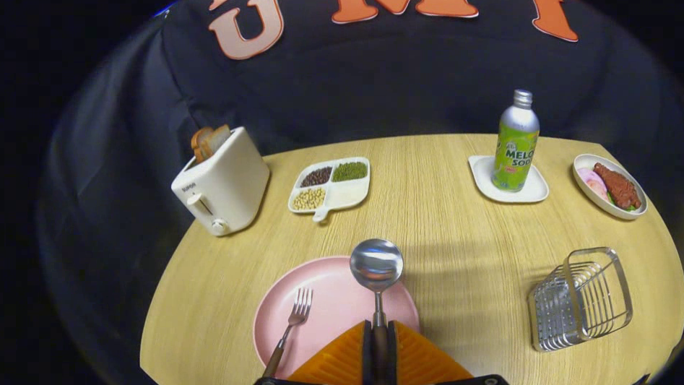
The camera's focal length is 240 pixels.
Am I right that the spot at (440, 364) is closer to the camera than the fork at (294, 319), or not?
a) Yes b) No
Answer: a)
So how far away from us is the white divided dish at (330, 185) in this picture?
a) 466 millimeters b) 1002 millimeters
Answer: a)
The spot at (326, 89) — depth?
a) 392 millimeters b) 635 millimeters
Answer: b)
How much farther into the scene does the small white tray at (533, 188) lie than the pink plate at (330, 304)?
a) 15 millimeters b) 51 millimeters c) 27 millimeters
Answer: b)
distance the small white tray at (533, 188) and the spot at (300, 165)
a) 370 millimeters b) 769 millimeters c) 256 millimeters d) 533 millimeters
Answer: d)
